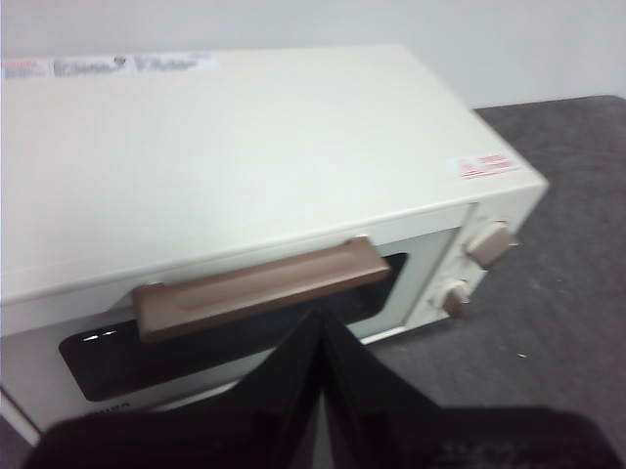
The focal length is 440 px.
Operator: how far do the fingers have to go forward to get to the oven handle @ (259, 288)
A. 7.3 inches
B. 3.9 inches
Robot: B
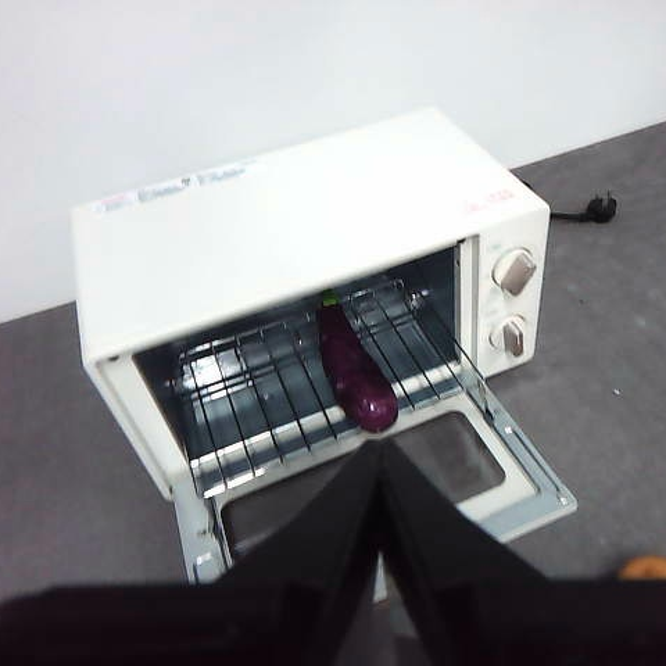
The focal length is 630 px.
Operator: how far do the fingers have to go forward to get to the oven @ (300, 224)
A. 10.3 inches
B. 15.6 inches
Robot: B
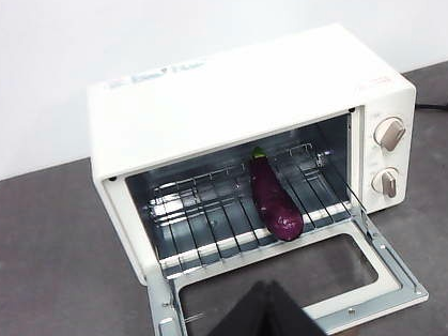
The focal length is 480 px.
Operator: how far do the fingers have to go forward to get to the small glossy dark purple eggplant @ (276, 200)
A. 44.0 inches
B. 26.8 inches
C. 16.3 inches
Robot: C
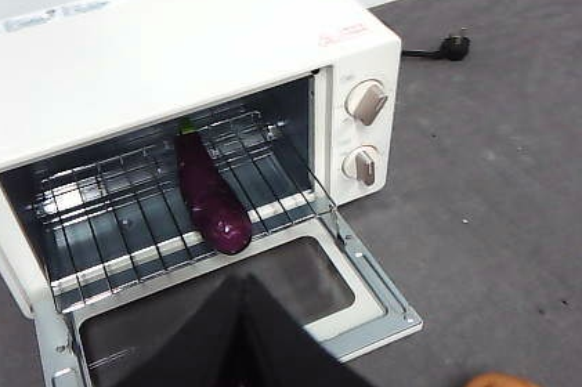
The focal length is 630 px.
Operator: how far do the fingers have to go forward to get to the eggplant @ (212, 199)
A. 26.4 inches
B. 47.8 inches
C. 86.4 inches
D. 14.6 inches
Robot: D
